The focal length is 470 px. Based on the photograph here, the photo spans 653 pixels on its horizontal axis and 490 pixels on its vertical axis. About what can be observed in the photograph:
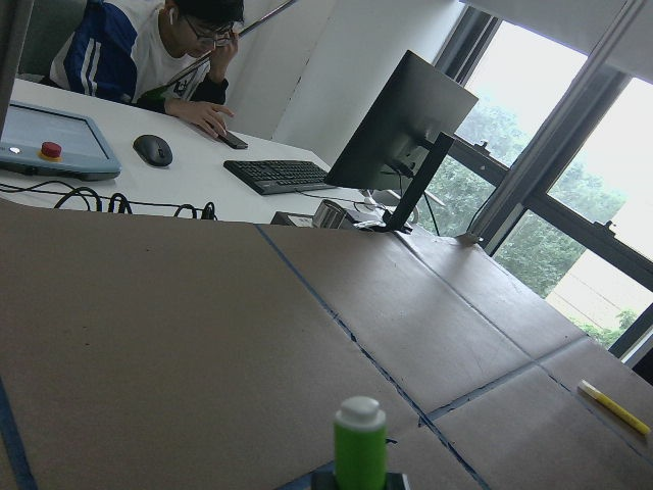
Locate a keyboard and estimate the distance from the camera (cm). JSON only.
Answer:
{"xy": [275, 176], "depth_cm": 128.3}

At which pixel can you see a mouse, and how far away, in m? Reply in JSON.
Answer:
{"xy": [153, 151], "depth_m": 1.020}

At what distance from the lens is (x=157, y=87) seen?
52.37 inches

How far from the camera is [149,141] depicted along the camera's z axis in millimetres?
1032

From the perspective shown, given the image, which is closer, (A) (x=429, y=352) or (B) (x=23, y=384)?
(B) (x=23, y=384)

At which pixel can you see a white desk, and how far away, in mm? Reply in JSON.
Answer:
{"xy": [122, 179], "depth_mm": 894}

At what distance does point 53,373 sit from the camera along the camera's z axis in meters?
0.371

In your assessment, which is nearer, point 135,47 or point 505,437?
point 505,437

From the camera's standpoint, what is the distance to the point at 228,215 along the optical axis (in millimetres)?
982

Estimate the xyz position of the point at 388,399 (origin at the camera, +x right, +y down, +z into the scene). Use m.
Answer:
(0.072, 0.178, 0.555)

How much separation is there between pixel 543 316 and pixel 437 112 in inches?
21.67

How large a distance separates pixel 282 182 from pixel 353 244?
419mm

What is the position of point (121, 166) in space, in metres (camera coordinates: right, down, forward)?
(-0.405, -0.160, 0.937)

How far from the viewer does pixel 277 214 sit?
3.133 feet

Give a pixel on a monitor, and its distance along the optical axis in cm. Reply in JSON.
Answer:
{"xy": [398, 128], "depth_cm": 107.5}

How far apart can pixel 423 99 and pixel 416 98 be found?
3.4 centimetres

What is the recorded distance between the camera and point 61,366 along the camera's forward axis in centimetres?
37.9

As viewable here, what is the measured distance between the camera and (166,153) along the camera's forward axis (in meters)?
1.046

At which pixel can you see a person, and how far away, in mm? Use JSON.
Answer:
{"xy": [153, 61], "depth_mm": 1285}

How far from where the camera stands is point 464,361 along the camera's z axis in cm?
73.1

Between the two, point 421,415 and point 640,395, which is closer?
point 421,415

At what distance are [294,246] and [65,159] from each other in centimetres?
41.3
